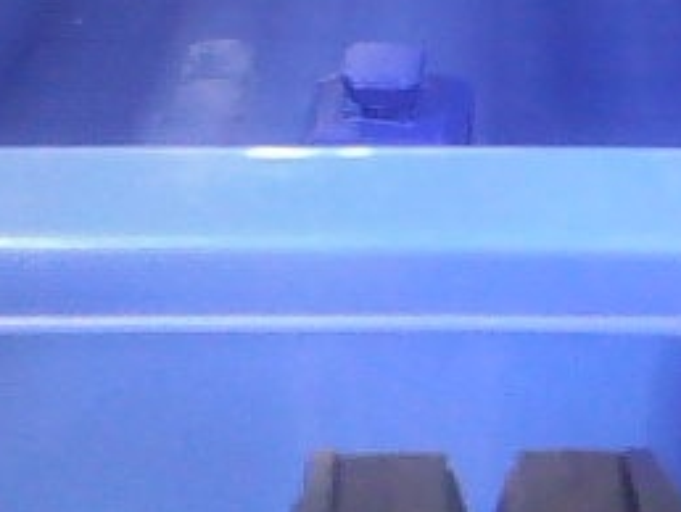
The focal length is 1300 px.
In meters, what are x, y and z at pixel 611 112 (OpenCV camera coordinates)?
(0.101, -0.054, 0.482)

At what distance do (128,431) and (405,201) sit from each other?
0.220ft

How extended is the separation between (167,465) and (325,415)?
30 millimetres

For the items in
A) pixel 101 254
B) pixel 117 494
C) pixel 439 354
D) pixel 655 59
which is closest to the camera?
pixel 101 254

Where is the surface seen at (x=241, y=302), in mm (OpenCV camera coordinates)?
(-13, 6, 181)

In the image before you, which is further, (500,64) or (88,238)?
(500,64)

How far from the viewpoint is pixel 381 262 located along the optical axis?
17.5cm

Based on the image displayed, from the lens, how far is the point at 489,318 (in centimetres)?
18.1

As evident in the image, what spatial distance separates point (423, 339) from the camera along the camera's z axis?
0.645 feet

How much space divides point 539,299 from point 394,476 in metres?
0.077

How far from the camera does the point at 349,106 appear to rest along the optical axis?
0.369 metres

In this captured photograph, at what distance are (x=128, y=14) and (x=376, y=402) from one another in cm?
39.5

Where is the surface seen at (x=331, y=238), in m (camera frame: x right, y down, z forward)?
(-0.001, -0.002, 0.175)

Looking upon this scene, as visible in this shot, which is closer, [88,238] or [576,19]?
[88,238]

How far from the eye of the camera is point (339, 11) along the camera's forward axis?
55.9 cm

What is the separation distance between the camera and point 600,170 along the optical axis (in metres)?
0.181

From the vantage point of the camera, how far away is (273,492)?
0.225 m

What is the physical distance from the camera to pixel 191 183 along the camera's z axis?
0.602 ft

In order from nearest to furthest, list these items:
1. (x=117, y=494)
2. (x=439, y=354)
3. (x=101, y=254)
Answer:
(x=101, y=254), (x=439, y=354), (x=117, y=494)

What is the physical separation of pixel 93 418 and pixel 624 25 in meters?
0.375

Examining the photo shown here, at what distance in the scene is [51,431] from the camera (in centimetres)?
21.8

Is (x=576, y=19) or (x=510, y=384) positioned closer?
(x=510, y=384)

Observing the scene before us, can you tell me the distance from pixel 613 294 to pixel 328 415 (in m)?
0.055
